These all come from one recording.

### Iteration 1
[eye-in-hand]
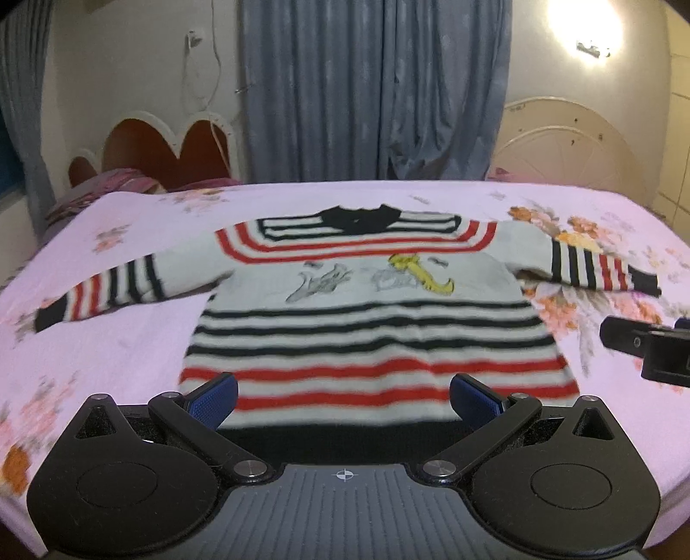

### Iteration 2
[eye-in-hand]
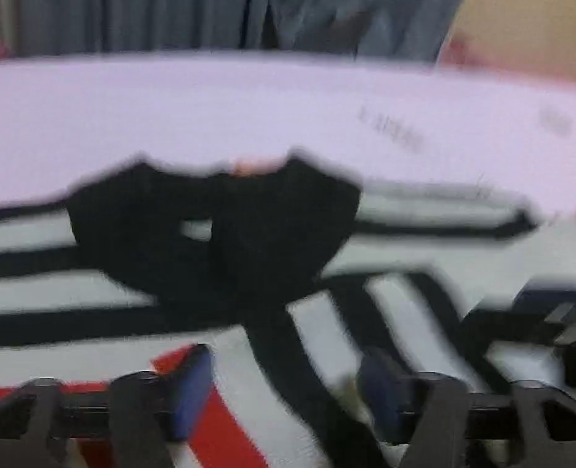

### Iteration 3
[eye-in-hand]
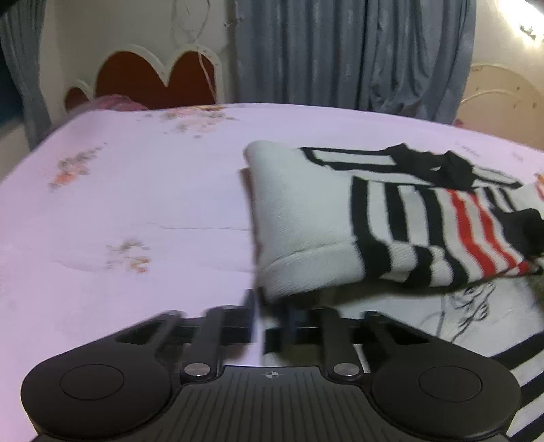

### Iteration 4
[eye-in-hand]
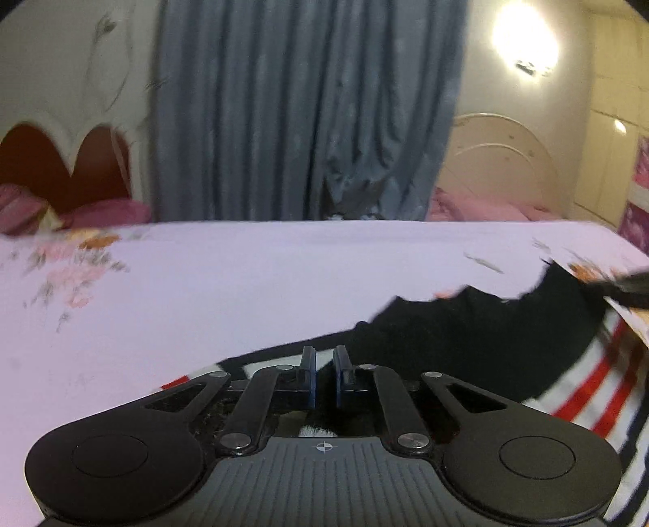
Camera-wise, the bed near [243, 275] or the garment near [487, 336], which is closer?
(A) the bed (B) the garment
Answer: B
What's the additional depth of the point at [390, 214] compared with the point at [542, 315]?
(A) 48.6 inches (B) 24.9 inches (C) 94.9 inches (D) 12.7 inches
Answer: A
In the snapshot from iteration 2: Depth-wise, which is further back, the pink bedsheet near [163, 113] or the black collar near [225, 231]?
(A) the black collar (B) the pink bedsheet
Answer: B
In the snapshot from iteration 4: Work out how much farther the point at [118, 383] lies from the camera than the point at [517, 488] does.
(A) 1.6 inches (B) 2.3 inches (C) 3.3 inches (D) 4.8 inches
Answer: D
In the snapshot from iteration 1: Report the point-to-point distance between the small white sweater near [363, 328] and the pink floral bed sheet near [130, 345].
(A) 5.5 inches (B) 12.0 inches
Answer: B
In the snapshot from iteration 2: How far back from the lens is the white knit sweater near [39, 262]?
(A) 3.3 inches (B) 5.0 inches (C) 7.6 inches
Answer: C
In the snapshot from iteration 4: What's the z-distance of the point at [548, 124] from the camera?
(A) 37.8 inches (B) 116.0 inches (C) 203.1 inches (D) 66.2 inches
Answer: D
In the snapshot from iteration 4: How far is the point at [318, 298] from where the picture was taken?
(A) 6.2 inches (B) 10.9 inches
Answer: B
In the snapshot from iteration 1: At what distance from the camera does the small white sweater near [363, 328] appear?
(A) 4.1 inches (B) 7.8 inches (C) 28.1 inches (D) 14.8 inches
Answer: D
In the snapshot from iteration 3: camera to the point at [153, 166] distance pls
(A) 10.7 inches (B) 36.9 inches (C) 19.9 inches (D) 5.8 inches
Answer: A
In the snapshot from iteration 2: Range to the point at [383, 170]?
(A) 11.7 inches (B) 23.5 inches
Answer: A
